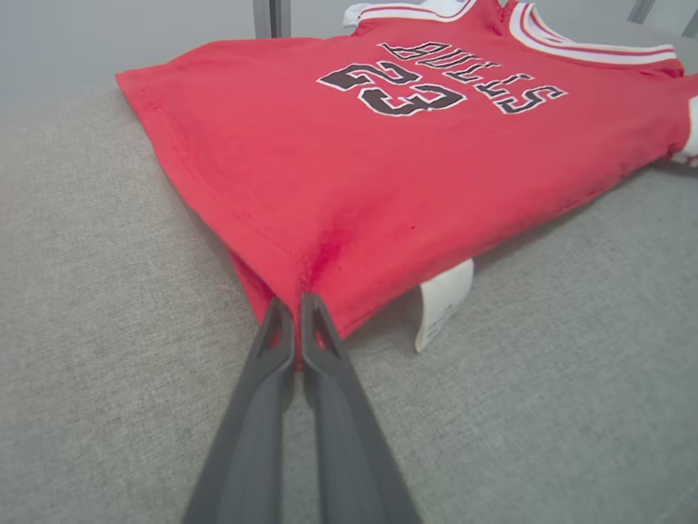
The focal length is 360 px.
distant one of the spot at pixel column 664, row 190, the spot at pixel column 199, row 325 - the spot at pixel column 664, row 190
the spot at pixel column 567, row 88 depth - 25.8 cm
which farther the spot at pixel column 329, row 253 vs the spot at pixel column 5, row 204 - the spot at pixel column 5, row 204
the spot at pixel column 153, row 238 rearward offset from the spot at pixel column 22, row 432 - 5.4 cm
